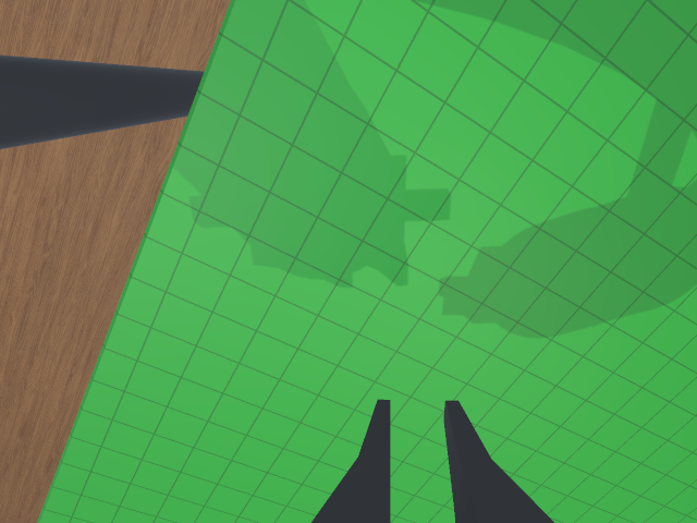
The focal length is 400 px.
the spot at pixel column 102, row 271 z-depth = 1240 millimeters
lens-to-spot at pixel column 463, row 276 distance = 170 millimeters
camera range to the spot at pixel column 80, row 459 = 224 millimeters
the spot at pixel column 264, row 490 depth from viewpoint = 230 millimeters
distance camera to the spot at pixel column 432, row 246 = 165 millimeters
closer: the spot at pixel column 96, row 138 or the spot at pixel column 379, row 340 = the spot at pixel column 379, row 340
